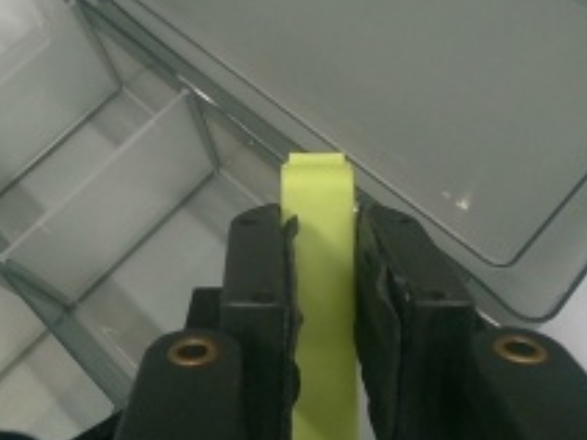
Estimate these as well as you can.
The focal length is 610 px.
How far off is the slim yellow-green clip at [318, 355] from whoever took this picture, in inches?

Approximately 3.6 inches.

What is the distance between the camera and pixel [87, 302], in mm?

174 millimetres, roughly.

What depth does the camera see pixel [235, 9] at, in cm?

It's 20.2 centimetres away.

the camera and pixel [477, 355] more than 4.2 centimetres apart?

yes

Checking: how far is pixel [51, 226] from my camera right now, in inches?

I'd say 5.6 inches.

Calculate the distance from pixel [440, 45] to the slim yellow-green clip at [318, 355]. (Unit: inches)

Estimated: 5.3 inches.

